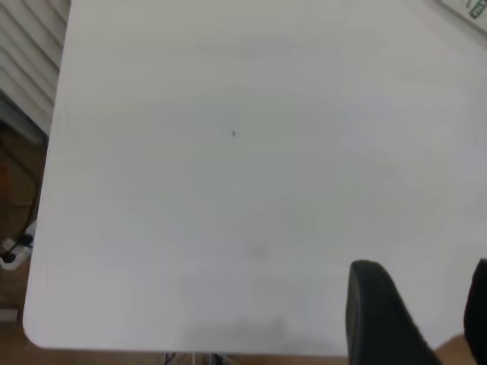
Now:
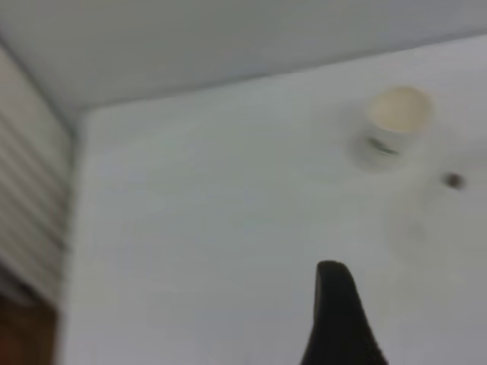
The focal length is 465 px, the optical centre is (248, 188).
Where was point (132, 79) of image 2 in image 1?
out of view
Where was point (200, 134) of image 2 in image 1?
out of view
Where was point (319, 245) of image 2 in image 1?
[372, 121]
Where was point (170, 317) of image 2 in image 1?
[167, 178]
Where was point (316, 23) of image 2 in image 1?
out of view
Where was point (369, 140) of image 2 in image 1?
out of view
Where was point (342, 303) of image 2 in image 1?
on the gripper
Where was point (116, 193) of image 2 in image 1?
[119, 12]
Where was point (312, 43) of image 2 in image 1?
out of view
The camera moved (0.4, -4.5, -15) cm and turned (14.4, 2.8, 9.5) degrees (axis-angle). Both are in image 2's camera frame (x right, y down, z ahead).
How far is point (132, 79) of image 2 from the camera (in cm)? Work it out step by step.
Match in image 1: out of view, so can't triangulate
Depth ≈ 81.3 cm
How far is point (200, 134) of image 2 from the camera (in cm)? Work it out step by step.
Match in image 1: out of view, so can't triangulate
Depth ≈ 79.6 cm
